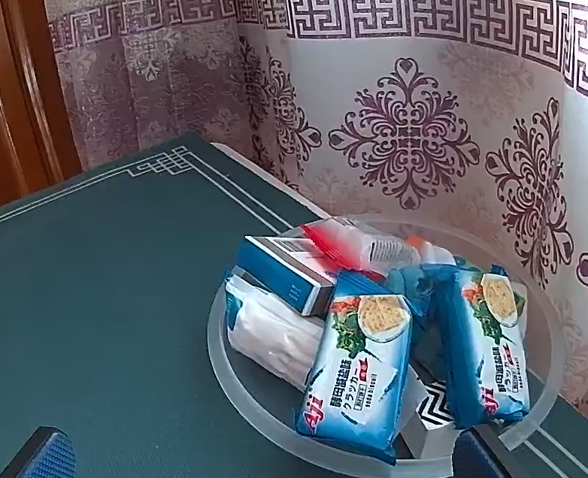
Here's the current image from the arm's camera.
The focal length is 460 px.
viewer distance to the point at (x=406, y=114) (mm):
405
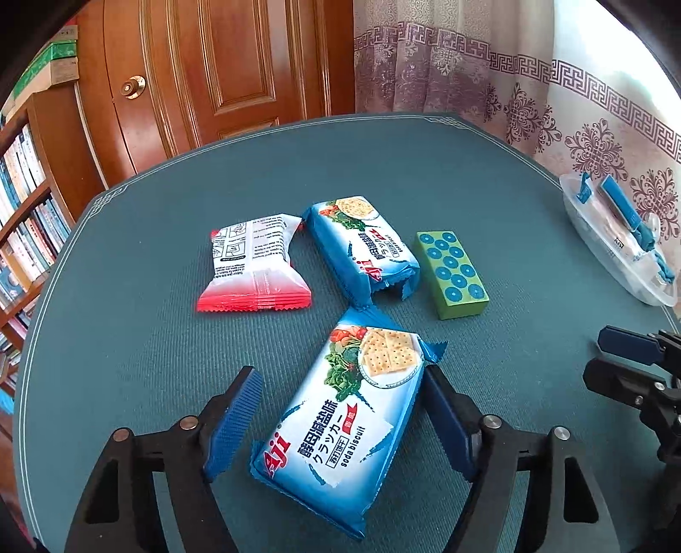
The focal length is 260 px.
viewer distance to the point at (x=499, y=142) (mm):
356
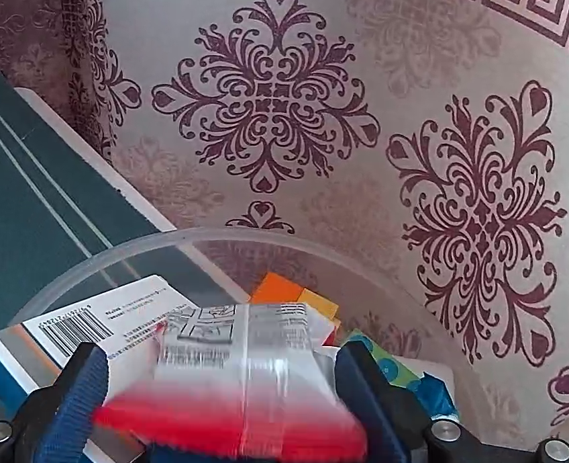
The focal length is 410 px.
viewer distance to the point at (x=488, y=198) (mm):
183
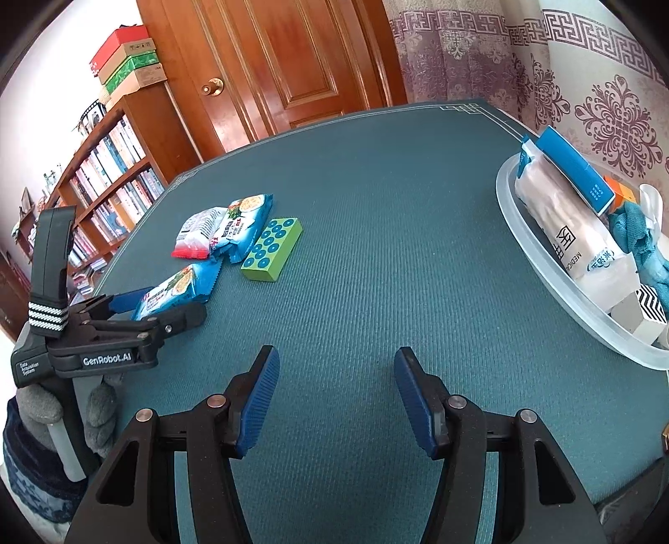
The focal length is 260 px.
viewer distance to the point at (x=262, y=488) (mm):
101
